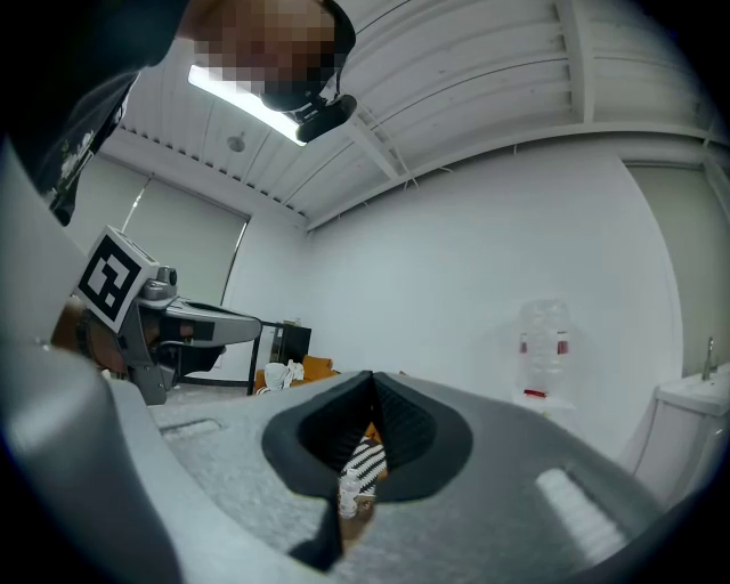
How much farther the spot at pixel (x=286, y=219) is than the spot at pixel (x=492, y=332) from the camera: 1.99 metres.
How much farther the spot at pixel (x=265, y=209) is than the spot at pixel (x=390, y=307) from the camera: 0.97 metres.
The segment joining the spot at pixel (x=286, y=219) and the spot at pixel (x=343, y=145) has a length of 1.91 metres.
